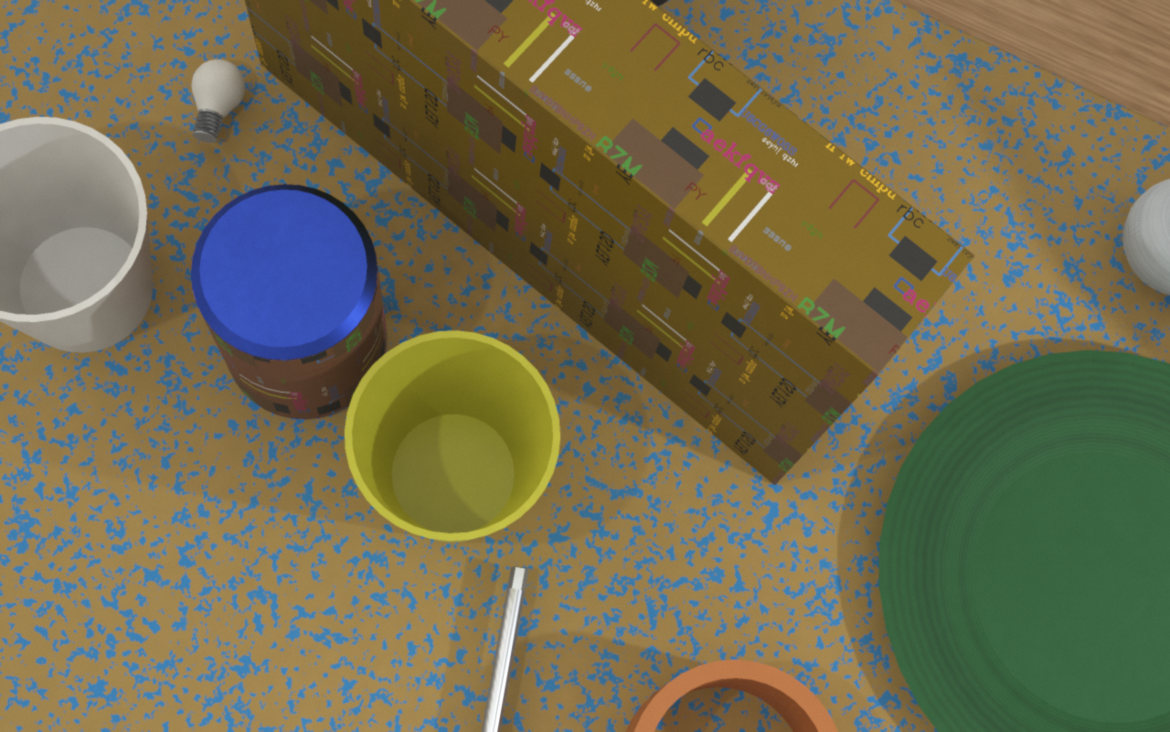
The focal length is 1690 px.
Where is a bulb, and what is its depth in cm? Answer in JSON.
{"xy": [215, 96], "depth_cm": 78.5}
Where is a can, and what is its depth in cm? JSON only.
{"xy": [292, 298], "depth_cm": 67.0}
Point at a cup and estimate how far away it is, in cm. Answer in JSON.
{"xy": [452, 435], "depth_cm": 76.9}
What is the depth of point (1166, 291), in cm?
79.0
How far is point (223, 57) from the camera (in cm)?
81.3
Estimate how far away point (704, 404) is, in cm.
75.4
